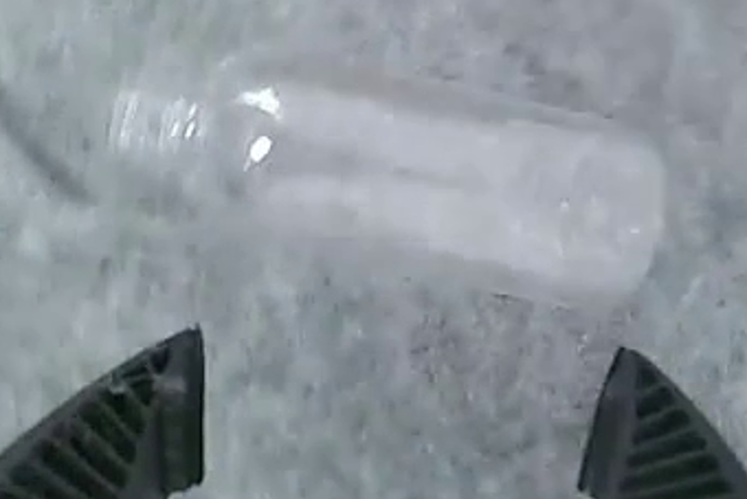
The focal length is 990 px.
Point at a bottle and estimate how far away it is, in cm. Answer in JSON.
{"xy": [495, 194], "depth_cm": 23.8}
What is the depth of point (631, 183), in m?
0.245
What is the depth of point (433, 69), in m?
0.233
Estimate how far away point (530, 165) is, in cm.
23.9
